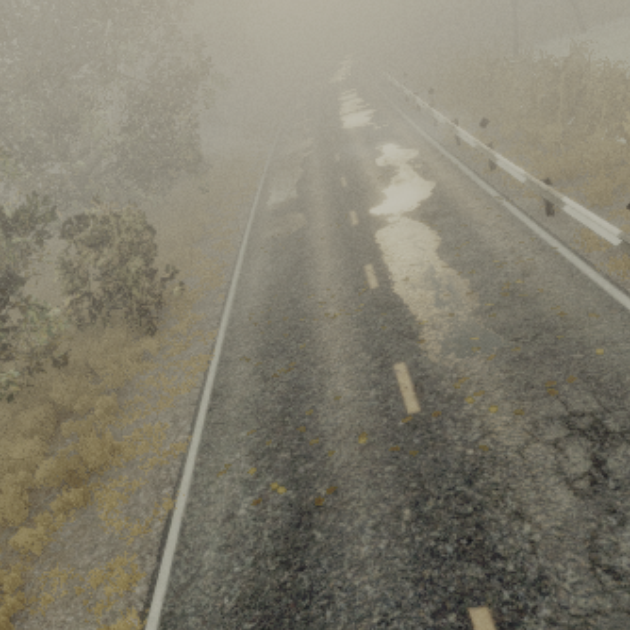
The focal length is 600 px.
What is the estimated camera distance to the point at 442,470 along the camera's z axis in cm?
758

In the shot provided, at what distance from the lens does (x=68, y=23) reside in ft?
82.7

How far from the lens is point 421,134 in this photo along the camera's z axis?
27.5 meters

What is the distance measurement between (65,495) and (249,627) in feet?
15.5

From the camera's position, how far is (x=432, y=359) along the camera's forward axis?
1016cm

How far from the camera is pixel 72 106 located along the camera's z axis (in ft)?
76.4

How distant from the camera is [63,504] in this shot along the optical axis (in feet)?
30.8

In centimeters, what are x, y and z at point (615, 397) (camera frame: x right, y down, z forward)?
(379, 112, 817)

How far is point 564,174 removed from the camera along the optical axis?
17349 mm

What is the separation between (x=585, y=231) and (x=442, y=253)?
9.29ft

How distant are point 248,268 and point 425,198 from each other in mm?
5450

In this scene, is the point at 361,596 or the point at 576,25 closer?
the point at 361,596

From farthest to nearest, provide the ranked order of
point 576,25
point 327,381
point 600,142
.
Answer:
1. point 576,25
2. point 600,142
3. point 327,381

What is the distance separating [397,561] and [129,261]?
11.8 meters

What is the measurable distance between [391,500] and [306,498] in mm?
1151

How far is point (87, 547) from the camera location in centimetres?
837

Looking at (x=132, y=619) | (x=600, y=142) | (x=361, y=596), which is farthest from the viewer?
(x=600, y=142)

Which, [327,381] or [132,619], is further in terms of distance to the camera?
[327,381]

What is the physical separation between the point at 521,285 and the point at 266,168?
22.5 meters

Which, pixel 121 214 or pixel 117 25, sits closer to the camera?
pixel 121 214

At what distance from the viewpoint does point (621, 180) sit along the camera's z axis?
615 inches

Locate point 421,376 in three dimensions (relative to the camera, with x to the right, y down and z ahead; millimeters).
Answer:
(1635, 1032, 9767)
